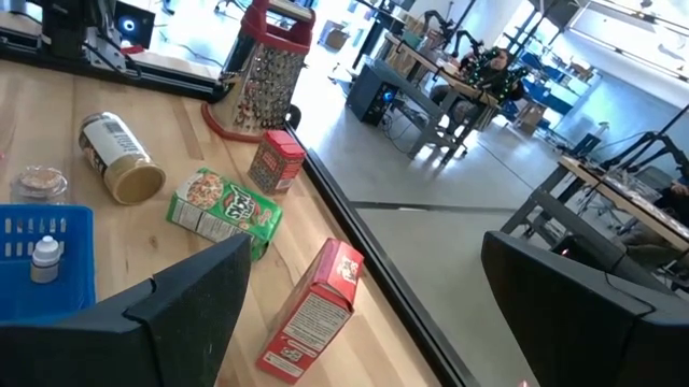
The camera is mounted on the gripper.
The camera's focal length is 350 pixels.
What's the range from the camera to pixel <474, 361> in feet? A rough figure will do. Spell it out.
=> Six feet
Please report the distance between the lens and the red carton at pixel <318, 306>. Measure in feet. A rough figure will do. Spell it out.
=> One foot
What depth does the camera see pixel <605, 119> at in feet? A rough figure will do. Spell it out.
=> Fourteen feet
